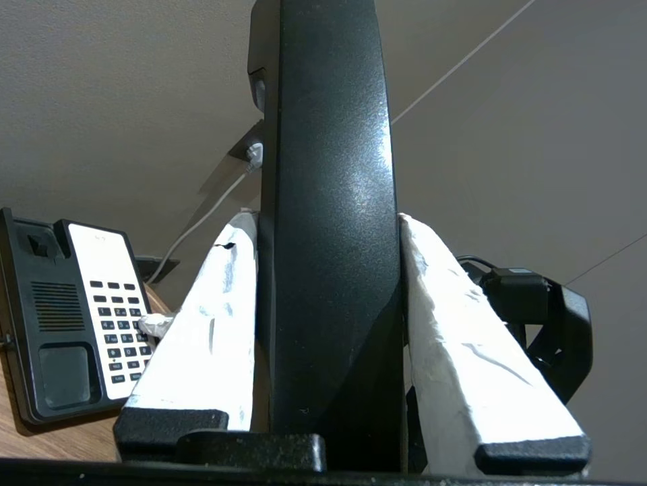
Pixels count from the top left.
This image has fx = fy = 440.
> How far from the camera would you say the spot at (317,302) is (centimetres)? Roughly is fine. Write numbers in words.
Ten centimetres
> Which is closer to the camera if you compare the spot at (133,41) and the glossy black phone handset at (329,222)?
The glossy black phone handset at (329,222)
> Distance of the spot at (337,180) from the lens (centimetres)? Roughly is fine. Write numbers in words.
Eleven centimetres
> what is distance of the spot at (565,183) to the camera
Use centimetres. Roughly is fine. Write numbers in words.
Eighty-two centimetres
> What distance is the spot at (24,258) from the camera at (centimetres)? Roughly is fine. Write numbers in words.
Forty centimetres
